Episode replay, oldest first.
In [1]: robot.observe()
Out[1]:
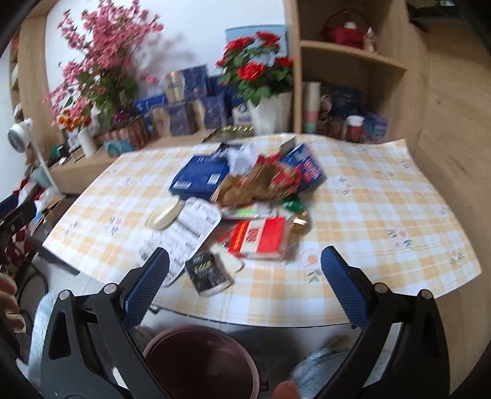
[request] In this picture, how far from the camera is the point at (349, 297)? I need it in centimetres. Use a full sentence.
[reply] From the lens, the point at (349, 297) is about 7.1 cm away.
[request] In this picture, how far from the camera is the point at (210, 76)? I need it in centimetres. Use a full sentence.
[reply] The point at (210, 76) lies at roughly 74.9 cm from the camera.
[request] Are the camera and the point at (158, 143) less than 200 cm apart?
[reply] yes
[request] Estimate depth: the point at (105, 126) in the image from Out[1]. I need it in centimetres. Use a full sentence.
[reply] The point at (105, 126) in the image from Out[1] appears at a camera distance of 89.9 cm.
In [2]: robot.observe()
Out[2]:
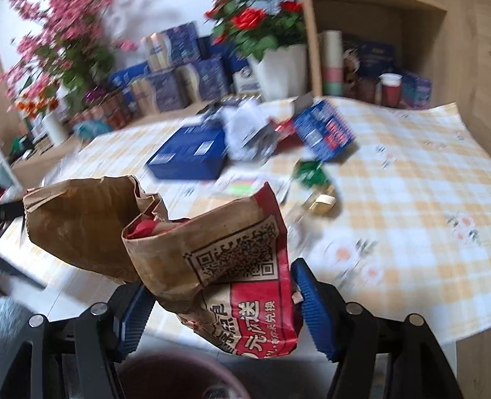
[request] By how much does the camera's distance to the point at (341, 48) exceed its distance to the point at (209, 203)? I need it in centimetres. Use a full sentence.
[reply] With the point at (209, 203) set to zero depth, the point at (341, 48) sits at 17.4 cm.
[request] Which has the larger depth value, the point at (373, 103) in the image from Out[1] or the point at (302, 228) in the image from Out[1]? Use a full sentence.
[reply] Measured from the camera, the farther of the point at (373, 103) in the image from Out[1] and the point at (302, 228) in the image from Out[1] is the point at (373, 103) in the image from Out[1].
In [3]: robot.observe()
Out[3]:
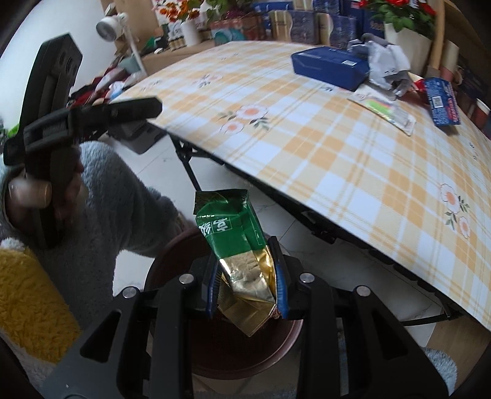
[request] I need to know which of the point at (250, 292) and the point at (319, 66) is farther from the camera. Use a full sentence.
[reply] Of the point at (250, 292) and the point at (319, 66), the camera is farther from the point at (319, 66).
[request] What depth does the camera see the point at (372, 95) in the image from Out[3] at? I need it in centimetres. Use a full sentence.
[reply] The distance from the camera to the point at (372, 95) in the image from Out[3] is 21.8 cm.
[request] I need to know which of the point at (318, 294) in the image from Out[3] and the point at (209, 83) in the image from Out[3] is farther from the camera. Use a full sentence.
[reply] From the camera's viewpoint, the farther of the point at (318, 294) in the image from Out[3] and the point at (209, 83) in the image from Out[3] is the point at (209, 83) in the image from Out[3].
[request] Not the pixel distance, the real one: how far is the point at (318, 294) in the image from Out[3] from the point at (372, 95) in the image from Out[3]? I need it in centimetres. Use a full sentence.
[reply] The straight-line distance between the point at (318, 294) in the image from Out[3] and the point at (372, 95) in the image from Out[3] is 30.5 cm.
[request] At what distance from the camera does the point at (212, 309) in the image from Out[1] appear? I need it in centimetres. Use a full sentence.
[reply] Judging by eye, the point at (212, 309) in the image from Out[1] is 22.6 cm from the camera.
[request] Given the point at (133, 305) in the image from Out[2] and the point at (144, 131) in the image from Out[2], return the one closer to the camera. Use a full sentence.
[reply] For the point at (133, 305) in the image from Out[2] versus the point at (144, 131) in the image from Out[2], closer to the camera is the point at (133, 305) in the image from Out[2].
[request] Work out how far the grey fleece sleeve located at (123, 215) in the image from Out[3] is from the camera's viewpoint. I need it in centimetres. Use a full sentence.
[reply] Looking through the camera, the grey fleece sleeve located at (123, 215) in the image from Out[3] is about 27.2 cm away.
